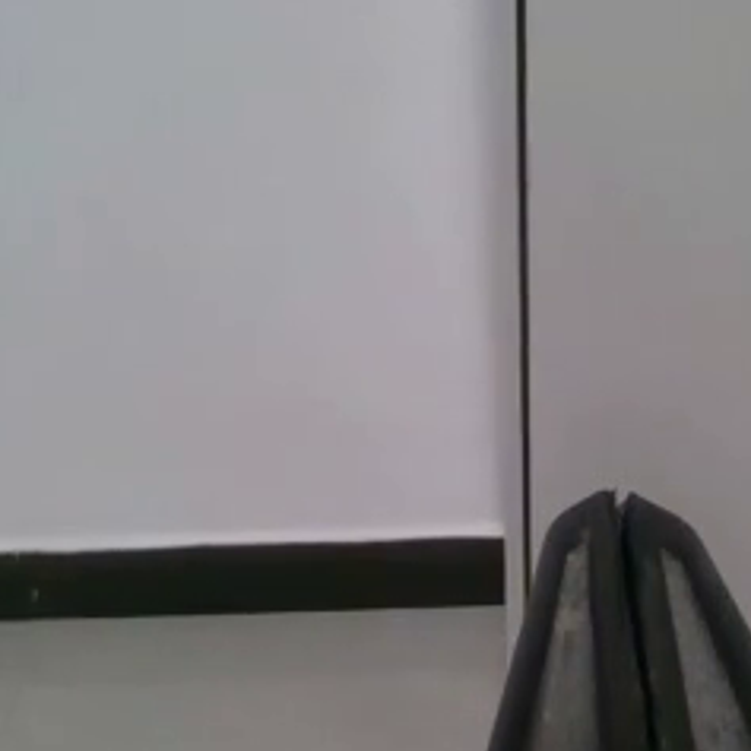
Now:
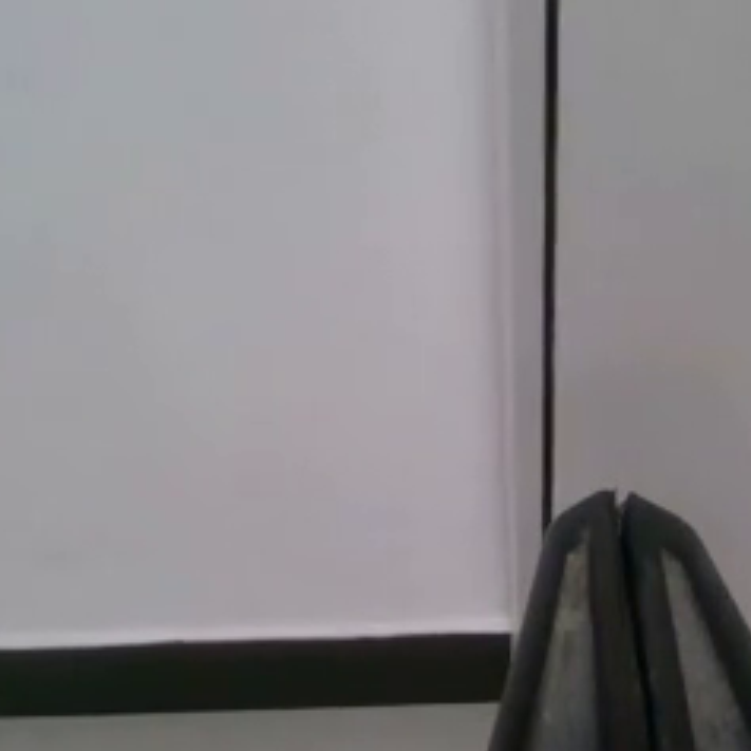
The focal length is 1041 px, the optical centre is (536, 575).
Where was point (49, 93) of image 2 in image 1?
[105, 38]
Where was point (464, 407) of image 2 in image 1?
[461, 322]
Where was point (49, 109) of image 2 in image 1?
[105, 52]
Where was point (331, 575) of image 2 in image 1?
[343, 480]
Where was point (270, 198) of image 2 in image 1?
[293, 131]
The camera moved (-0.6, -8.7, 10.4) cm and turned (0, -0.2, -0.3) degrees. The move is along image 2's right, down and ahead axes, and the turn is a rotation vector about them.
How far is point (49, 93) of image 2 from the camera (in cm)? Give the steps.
In image 1: (105, 38)
Lens distortion: small
With the camera's turn undone = (105, 38) rotated by (0, 0.2, 0.3) degrees = (112, 37)
Disparity in x = 112 − 49 = 63 px
Pixels from centre = 112 − 536 = -424 px
Depth = (focal length × move right − pixels from centre × move ahead) / disparity = (1041 × (-0.6) − (-424) × 10.4) / 63 = (-624.6 − (-4409.6)) / 63 = 3785 / 63 = 60.1 cm
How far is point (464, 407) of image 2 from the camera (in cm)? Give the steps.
In image 1: (461, 322)
Lens distortion: small
With the camera's turn undone = (461, 322) rotated by (0, 0.2, 0.3) degrees = (466, 322)
Disparity in y = 322 − 407 = -85 px
Pixels from centre = 322 − 575 = -253 px
Depth = (focal length × move down − pixels from centre × move ahead) / disparity = (1041 × (-8.7) − (-253) × 10.4) / (-85) = (-9056.7 − (-2631.2)) / (-85) = -6425.5 / (-85) = 75.6 cm
